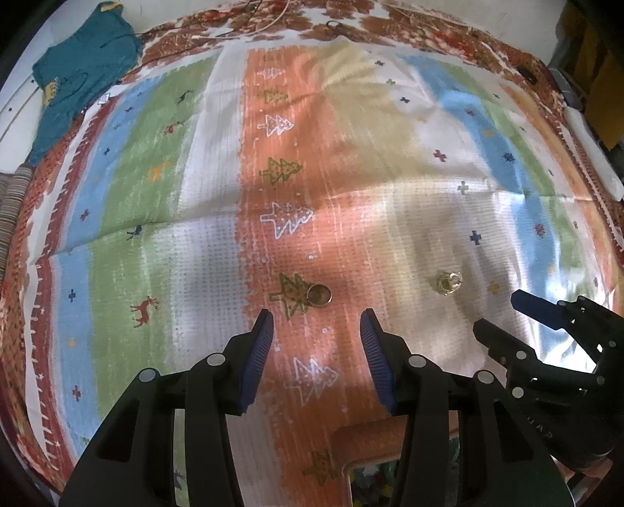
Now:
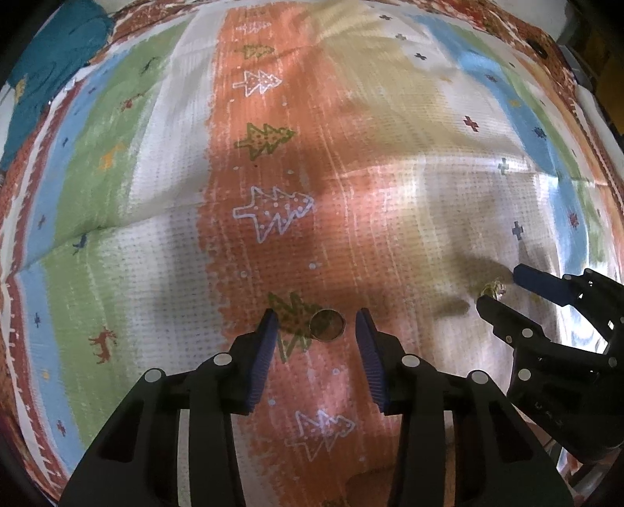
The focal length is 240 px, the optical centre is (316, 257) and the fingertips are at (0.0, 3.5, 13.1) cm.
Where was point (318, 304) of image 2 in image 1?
[314, 282]
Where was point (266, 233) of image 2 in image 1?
[281, 232]
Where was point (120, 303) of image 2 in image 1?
[167, 277]
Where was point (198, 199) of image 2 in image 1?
[235, 208]
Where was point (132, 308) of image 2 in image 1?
[177, 280]
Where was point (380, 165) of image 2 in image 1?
[359, 190]
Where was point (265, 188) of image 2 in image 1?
[281, 204]
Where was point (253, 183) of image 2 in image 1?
[273, 200]
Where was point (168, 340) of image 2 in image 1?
[204, 303]
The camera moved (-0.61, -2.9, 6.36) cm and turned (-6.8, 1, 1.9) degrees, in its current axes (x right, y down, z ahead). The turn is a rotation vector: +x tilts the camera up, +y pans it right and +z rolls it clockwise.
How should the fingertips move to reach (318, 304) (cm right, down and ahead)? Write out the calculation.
In image 1: (314, 282)
Lens distortion: small
With the camera's turn undone = (314, 282) rotated by (6.8, -1, -1.9) degrees = (310, 254)
Disparity in y = 254 - 304 = -50 px
Pixels from centre = 254 - 257 = -3 px
Depth = (focal length * move down - pixels from centre * move ahead) / disparity = (240 * (-2.9) - (-3) * 6.36) / (-50) = (-696 - (-19.08)) / (-50) = -676.92 / (-50) = 13.5 cm
Right of the camera = (x - centre x) * depth / focal length = (318 - 316) * 13.5 / 240 = 0.1 cm
Down from the camera = (y - centre y) * depth / focal length = (304 - 257) * 13.5 / 240 = 2.6 cm
Offset = (right, down, depth) - fingertips = (0.1, 2.6, 13.5) - (0.0, 3.5, 13.1) = (0.1, -0.9, 0.4) cm
Would the fingertips close on that exact spot? maybe
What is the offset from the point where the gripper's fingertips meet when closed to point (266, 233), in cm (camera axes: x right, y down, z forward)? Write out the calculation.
In image 1: (281, 232)
Lens distortion: small
With the camera's turn undone = (281, 232) rotated by (6.8, -1, -1.9) degrees = (275, 204)
Disparity in y = 204 - 233 = -29 px
Pixels from centre = 204 - 257 = -53 px
Depth = (focal length * move down - pixels from centre * move ahead) / disparity = (240 * (-2.9) - (-53) * 6.36) / (-29) = (-696 - (-337.08)) / (-29) = -358.92 / (-29) = 12.4 cm
Right of the camera = (x - centre x) * depth / focal length = (266 - 316) * 12.4 / 240 = -2.6 cm
Down from the camera = (y - centre y) * depth / focal length = (233 - 257) * 12.4 / 240 = -1.2 cm
Offset = (right, down, depth) - fingertips = (-2.6, -1.2, 12.4) - (0.0, 3.5, 13.1) = (-2.6, -4.7, -0.7) cm
Would the fingertips close on that exact spot? no
